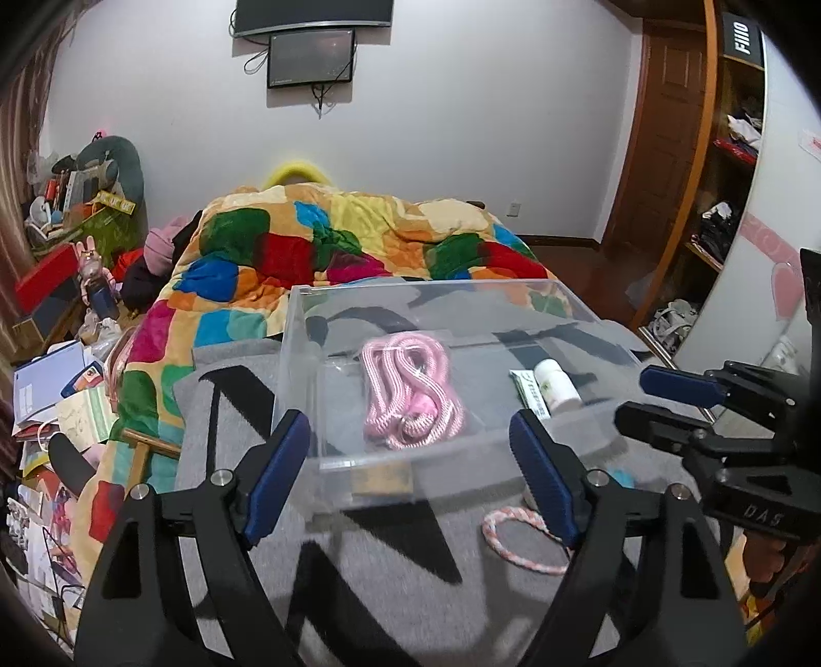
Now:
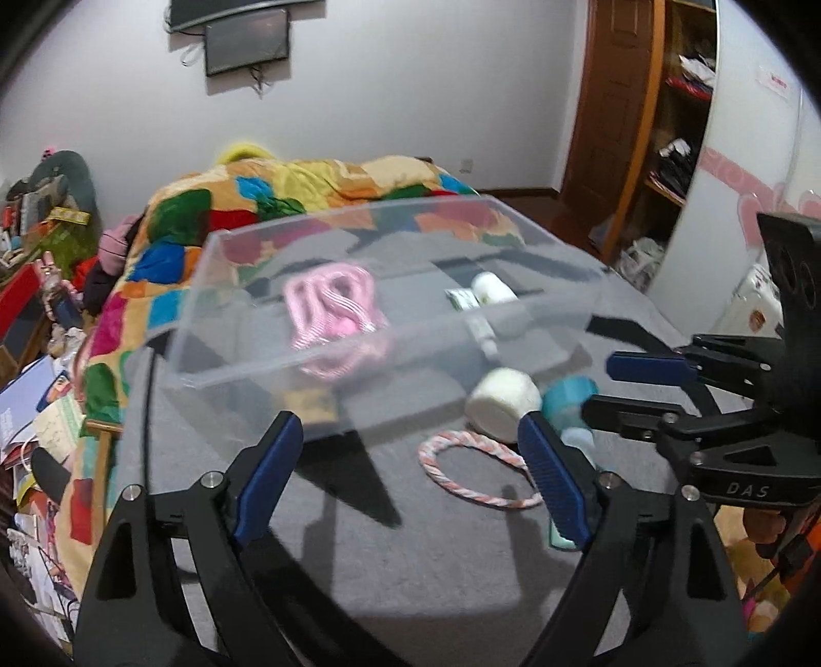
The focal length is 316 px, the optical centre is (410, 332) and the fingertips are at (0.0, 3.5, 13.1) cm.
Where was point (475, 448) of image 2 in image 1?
[527, 522]
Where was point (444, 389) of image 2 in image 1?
[505, 468]
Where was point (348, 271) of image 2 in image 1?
[423, 341]
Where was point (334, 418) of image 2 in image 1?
[410, 490]
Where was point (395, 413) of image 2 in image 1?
[462, 486]
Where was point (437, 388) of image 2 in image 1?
[499, 467]
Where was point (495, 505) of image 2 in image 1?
[538, 571]
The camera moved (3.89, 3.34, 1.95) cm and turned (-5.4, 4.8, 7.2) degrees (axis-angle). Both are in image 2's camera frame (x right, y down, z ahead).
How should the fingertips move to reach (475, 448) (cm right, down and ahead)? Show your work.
Same point in image 1: (527, 522)
Lens distortion: too large to triangulate
Depth ≈ 16.7 cm
Right of the camera ≈ 3.6 cm
Down from the camera ≈ 6.5 cm
Offset = (right, down, depth) − fingertips = (3.6, 6.5, 16.7) − (0.0, 3.5, 13.1) = (3.6, 3.0, 3.6) cm
If I closed now, would that point be between the fingertips? no
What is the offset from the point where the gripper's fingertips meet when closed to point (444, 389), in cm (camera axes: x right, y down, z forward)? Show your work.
Same point in image 1: (505, 468)
Lens distortion: too large to triangulate
Depth ≈ 17.8 cm
Right of the camera = (x − centre x) × depth / focal length = (444 − 410) × 17.8 / 316 = 1.9 cm
Down from the camera = (y − centre y) × depth / focal length = (389 − 332) × 17.8 / 316 = 3.2 cm
Offset = (right, down, depth) − fingertips = (1.9, 3.2, 17.8) − (0.0, 3.5, 13.1) = (1.9, -0.3, 4.7) cm
If I closed now, would that point be between the fingertips? no
